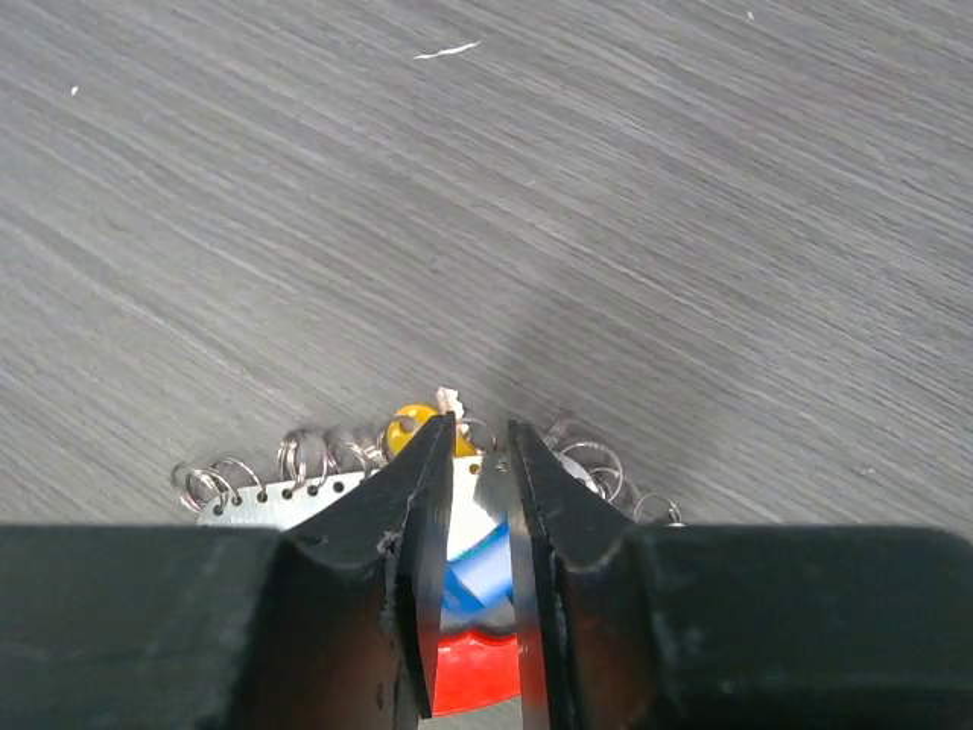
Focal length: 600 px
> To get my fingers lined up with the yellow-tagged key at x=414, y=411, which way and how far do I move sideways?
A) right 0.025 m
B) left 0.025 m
B
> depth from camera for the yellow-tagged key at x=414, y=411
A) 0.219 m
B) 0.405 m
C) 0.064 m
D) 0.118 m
A
